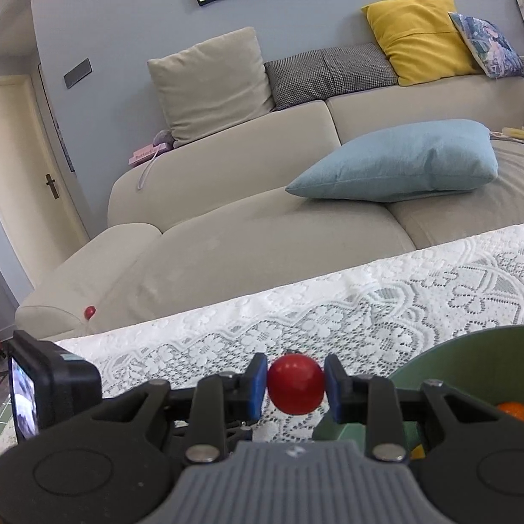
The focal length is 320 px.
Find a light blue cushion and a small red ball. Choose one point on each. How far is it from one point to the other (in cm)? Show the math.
Light blue cushion: at (419, 159), depth ≈ 54.2 cm
Small red ball: at (294, 376), depth ≈ 12.5 cm
Gap in the image plane ≈ 36.2 cm
Depth gap = 54.2 - 12.5 = 41.7 cm
Distance = √(gap in the image plane² + depth gap²) = √(36.2² + 41.7²) = 55.2 cm
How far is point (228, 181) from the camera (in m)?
1.104
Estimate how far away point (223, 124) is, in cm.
109.6
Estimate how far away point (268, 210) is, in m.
0.761
